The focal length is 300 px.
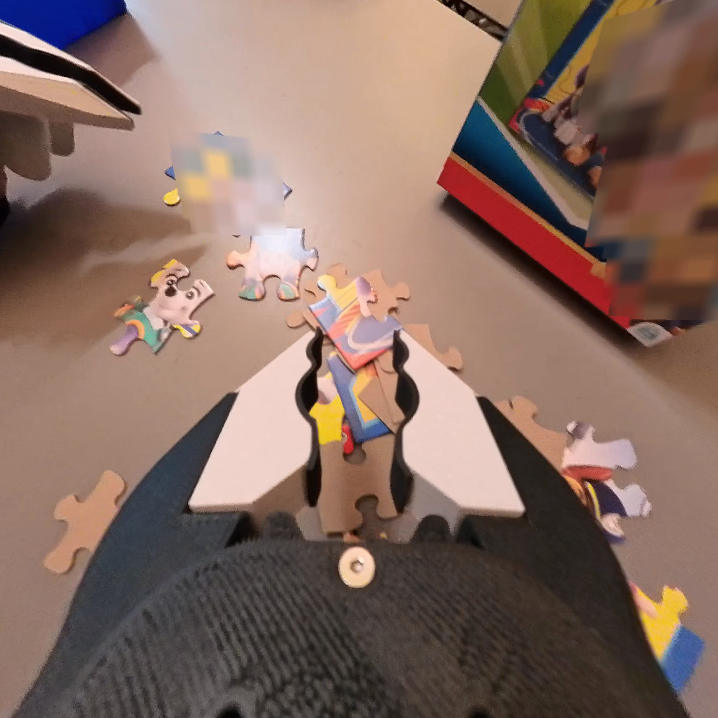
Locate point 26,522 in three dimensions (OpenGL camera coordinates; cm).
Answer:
(-20.0, -9.9, -18.2)

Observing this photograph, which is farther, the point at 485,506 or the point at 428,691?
the point at 485,506

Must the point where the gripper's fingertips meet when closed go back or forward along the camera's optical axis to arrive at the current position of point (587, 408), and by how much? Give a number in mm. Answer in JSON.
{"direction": "forward", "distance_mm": 42}

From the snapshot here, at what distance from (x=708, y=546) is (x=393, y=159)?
1.081 ft

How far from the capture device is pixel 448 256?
0.732 feet

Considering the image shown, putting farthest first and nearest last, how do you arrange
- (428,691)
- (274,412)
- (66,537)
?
(66,537), (274,412), (428,691)

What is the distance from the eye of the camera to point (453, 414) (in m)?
0.09

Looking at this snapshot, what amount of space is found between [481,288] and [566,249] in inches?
2.11

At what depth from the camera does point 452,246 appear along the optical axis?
0.738 ft

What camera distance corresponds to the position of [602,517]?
0.585 ft

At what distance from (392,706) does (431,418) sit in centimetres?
5.6

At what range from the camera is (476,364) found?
0.666ft

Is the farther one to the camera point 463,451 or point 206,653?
point 463,451

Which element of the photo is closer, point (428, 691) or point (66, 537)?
point (428, 691)

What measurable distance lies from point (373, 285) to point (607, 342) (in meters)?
0.17

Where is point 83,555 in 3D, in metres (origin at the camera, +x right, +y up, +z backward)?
(-0.162, -0.116, -0.177)

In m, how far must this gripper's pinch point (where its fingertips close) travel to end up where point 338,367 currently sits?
0.05

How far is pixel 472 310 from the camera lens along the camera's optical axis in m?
0.21

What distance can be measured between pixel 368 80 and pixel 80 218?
10.44 inches

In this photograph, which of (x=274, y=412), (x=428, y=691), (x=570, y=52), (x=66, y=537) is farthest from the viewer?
(x=66, y=537)

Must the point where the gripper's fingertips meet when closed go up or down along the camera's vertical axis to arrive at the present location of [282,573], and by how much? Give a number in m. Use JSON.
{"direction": "down", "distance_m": 0.049}

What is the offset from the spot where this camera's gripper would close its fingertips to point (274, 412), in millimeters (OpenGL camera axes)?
(-24, -30, 67)

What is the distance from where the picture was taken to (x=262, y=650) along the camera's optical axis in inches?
1.63

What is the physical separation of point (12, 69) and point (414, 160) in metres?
0.24

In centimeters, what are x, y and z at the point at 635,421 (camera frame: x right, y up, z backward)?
(17.7, -4.0, -19.2)

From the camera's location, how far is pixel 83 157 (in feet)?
0.82

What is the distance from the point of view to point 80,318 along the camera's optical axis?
214mm
